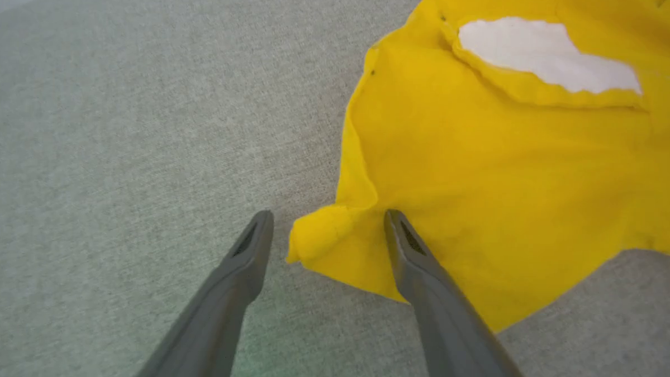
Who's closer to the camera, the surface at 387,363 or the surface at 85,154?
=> surface at 387,363
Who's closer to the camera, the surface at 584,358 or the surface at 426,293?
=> surface at 426,293
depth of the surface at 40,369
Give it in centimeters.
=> 10.0
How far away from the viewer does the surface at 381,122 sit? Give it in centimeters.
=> 10.3
